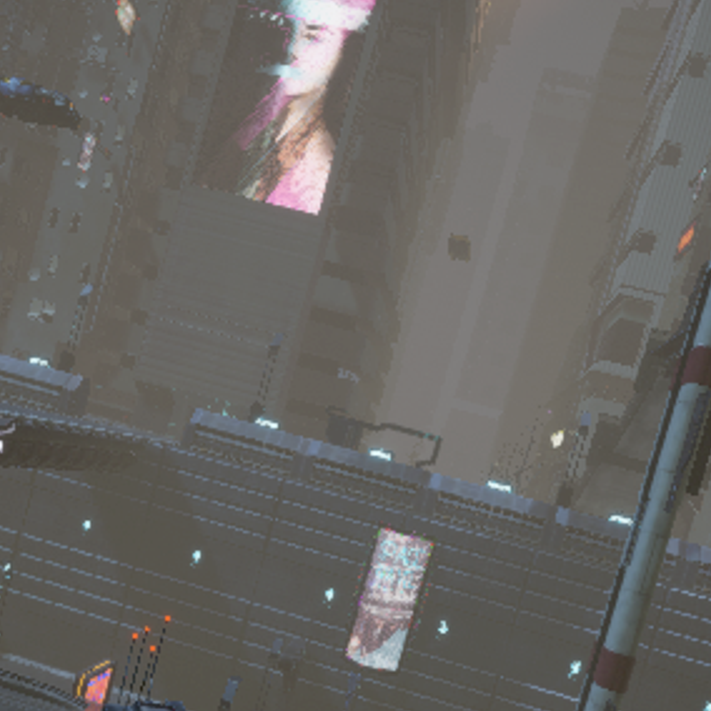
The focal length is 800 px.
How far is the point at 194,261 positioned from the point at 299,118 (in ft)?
84.6

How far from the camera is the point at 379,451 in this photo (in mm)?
38887

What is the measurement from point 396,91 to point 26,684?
44427mm

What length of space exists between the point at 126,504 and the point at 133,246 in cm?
2247

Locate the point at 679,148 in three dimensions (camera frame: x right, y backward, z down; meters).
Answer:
(21.71, -58.18, -13.07)

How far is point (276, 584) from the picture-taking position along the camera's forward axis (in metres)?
36.4

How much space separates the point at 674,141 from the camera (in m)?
58.0

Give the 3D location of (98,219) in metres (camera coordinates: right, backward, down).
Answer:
(-16.56, -53.77, -8.15)

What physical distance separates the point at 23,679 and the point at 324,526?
17655 mm

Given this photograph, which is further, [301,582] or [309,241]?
[309,241]

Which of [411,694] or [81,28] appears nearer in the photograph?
[411,694]

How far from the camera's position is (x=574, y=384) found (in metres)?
62.6

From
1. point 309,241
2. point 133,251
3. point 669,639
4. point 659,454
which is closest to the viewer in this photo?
point 659,454

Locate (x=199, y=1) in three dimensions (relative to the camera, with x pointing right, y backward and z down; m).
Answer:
(-11.55, -64.42, -24.81)

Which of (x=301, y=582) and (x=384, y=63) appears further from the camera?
(x=384, y=63)

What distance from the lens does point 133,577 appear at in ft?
121

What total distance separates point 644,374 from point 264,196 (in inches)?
1771

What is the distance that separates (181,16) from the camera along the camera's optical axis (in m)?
58.6

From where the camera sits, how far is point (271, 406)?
49022 mm

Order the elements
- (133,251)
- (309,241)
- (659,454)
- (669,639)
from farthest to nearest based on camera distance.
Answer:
(133,251), (309,241), (669,639), (659,454)

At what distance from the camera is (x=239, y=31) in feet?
183

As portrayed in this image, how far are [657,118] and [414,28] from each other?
21.0m

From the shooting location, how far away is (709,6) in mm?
59337
